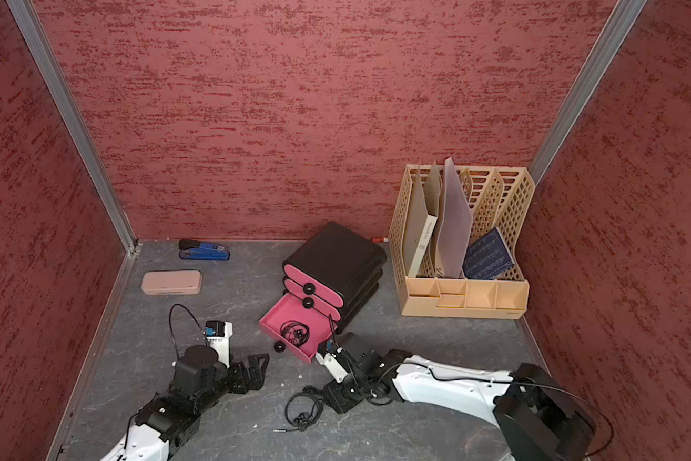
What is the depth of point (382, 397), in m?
0.653
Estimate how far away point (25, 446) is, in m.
0.795
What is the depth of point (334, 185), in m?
1.101
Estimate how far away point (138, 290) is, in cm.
109.4
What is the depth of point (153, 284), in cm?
109.9
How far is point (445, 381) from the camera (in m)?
0.546
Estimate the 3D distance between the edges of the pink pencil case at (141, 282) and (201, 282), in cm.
17.3
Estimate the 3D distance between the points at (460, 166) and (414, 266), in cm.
31.7
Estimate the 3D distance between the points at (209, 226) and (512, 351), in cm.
95.0
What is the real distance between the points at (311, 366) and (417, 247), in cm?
39.8
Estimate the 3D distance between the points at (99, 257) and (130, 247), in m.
0.165
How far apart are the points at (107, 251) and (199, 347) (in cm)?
65.3
